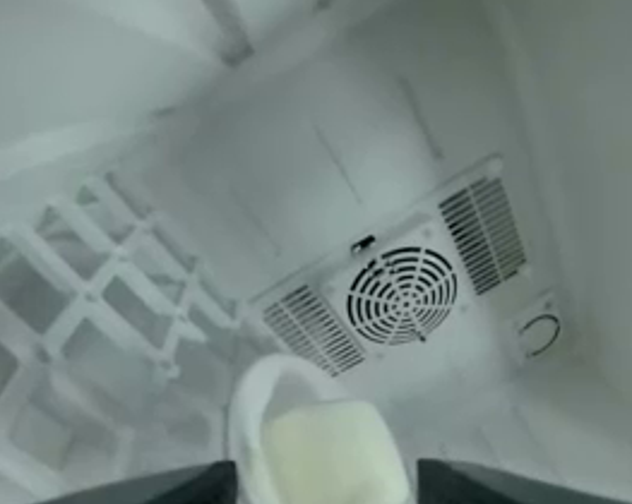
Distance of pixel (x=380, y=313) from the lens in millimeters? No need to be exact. It's 247 millimeters away.
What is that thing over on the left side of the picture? A white lattice rack
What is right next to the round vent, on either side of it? There is a slotted rectangular grille on each side of the round vent.
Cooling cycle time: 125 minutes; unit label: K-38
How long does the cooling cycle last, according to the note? The cooling cycle lasts 125 minutes.
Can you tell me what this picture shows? It shows the pale interior of what looks like a fridge or freezer, with a round vent between slotted grilles, a white lattice rack on the left, and a pale yellow block in a white rounded holder between dark gripper fingers.
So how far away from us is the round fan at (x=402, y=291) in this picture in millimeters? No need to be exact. It's about 239 millimeters away.
